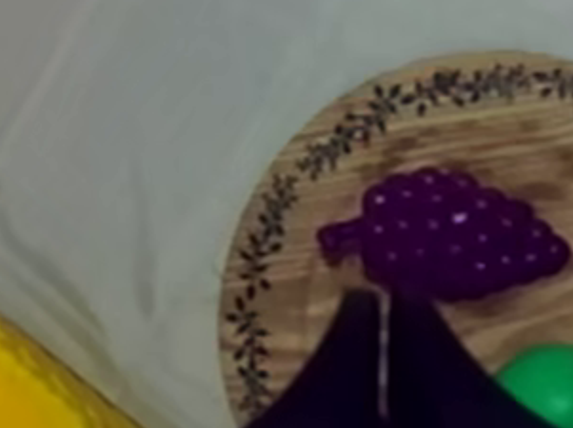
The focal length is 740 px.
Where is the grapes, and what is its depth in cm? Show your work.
Location: (448, 231)
Opposite edges: (362, 202), (540, 279)
Apparent span = √((540 − 362)² + (279 − 202)²) = 194 px
Actual span ≈ 10.9 cm
Depth = focal length × actual span ÷ apparent span = 740 × 10.9 ÷ 194 = 41.6 cm
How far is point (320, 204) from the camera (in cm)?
45.9
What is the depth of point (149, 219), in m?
0.497
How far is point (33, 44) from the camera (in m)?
0.544
